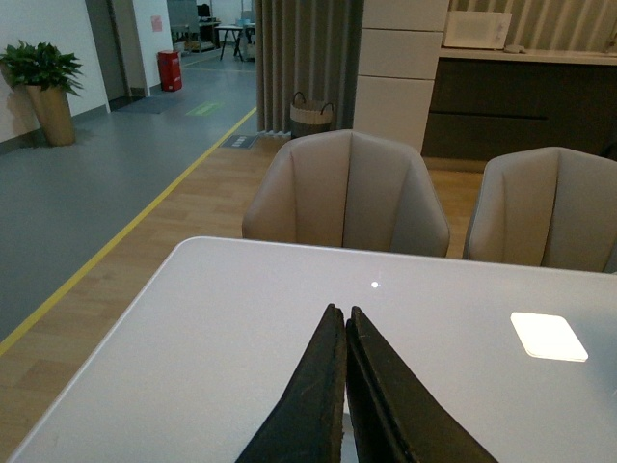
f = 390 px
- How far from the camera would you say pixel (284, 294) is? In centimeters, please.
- Pixel (284, 294) sits about 67.7 cm away.
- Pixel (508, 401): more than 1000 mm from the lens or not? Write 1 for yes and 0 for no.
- 0
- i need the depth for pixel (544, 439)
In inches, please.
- I'd say 17.1 in.
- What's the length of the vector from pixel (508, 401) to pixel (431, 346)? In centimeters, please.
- Around 12.0 cm.
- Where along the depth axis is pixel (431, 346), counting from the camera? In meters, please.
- Roughly 0.565 m.
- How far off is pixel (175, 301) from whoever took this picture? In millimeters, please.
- It's roughly 649 mm from the lens.
